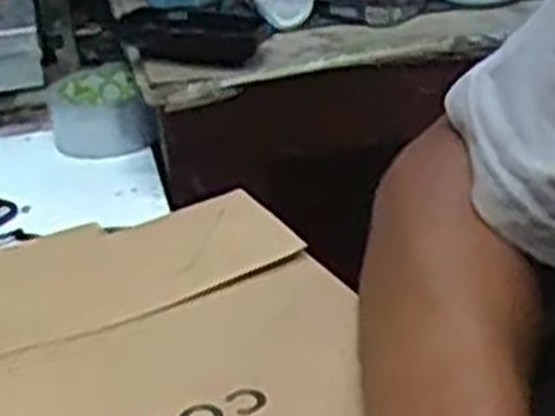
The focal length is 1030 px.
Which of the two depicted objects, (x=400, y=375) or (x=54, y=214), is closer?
(x=400, y=375)

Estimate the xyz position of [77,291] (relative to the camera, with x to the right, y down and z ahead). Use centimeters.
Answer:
(-9.7, 4.1, 51.1)

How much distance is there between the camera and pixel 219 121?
732 millimetres

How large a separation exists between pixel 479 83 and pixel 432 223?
0.061 metres

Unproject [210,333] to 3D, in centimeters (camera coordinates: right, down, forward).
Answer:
(-3.3, 6.3, 52.2)

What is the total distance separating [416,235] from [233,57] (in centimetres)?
37.1

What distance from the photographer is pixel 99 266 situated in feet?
1.764

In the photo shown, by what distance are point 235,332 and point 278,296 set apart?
1.18 inches

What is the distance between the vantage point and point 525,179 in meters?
0.379

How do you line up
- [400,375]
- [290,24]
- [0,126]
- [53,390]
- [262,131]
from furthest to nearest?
[0,126], [290,24], [262,131], [53,390], [400,375]

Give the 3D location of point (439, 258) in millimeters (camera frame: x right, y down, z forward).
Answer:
(63, 20, 399)

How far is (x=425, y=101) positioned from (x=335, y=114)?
7.8 centimetres

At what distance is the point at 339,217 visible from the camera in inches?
29.68

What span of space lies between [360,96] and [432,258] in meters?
0.369

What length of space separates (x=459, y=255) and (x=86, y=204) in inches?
17.68

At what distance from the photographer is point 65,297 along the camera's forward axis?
0.508m

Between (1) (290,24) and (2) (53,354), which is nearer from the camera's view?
(2) (53,354)

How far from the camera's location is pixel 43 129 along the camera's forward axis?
0.919 m

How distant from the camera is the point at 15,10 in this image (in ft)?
2.926

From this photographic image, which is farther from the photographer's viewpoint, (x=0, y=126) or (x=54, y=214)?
(x=0, y=126)

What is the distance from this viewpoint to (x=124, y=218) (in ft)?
2.515

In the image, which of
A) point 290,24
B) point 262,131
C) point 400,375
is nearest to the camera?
point 400,375

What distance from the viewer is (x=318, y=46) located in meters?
0.775
